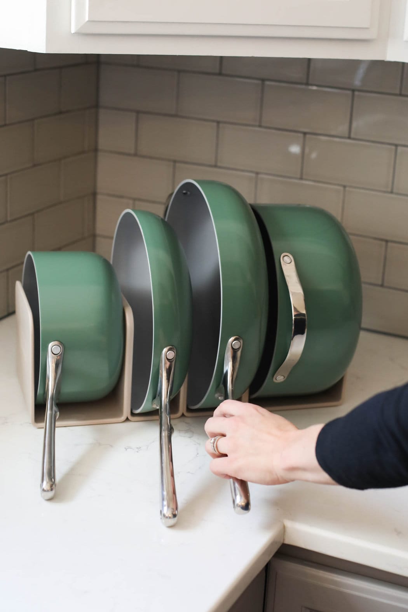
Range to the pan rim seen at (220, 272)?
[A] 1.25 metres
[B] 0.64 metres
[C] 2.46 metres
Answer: [A] 1.25 metres
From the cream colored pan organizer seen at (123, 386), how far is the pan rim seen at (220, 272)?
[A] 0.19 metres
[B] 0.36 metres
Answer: [A] 0.19 metres
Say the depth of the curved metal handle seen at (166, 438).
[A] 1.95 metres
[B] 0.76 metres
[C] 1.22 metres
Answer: [C] 1.22 metres
